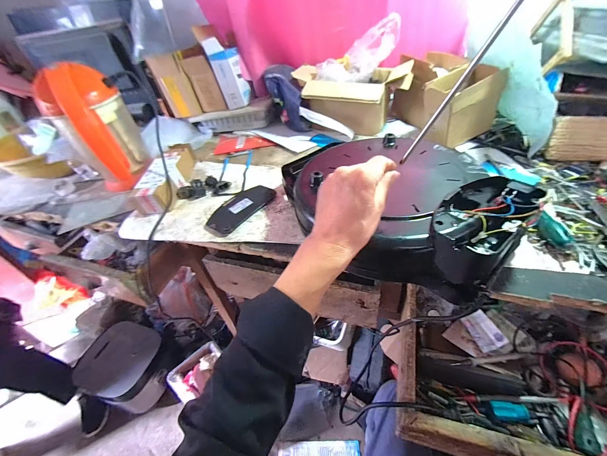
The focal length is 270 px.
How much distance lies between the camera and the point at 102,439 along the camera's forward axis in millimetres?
968

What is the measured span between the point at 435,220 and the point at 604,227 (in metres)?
0.306

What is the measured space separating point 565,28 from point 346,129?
463 millimetres

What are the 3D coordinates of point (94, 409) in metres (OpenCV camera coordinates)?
(-0.799, 0.692, 1.011)

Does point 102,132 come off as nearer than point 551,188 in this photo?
No

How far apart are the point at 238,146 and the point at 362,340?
73.4cm

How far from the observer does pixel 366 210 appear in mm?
285

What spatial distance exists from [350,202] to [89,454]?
4.339 ft

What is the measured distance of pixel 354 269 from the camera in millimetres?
395

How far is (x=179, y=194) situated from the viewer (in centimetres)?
67.1

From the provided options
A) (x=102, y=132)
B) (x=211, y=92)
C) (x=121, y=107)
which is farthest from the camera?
(x=211, y=92)

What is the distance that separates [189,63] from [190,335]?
1.041 metres

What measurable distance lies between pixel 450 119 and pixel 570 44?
22.9cm

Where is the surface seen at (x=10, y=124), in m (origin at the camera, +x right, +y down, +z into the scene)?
(-1.067, -0.377, 0.967)

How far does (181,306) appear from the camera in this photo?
1.160 m

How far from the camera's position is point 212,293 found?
2.814 ft

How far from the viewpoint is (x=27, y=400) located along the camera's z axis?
1.085 m

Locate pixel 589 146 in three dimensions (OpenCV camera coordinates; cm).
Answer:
(55.7, -15.9, 51.6)

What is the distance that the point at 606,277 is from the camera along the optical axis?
382 mm

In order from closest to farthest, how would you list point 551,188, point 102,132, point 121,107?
point 551,188, point 102,132, point 121,107

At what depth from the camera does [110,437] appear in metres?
0.962

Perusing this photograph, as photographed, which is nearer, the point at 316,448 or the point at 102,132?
the point at 102,132

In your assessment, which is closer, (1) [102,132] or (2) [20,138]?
(1) [102,132]
